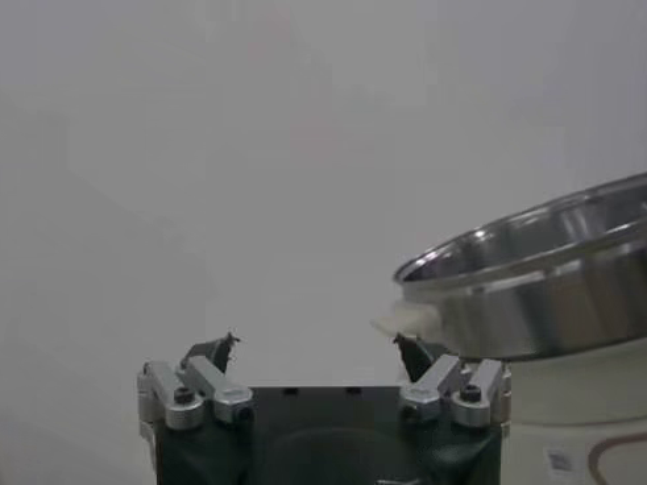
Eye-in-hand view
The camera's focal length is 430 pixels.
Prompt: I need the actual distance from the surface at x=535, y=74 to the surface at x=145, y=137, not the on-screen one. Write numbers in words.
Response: seventy-one centimetres

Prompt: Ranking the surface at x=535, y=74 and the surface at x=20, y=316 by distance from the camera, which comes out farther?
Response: the surface at x=535, y=74

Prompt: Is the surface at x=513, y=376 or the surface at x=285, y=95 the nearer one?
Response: the surface at x=513, y=376

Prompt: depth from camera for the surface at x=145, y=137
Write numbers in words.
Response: sixty-six centimetres

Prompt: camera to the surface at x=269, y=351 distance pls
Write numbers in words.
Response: seventy-two centimetres

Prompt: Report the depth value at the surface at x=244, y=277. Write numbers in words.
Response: seventy centimetres

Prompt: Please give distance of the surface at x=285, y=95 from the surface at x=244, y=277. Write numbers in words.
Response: thirty-one centimetres

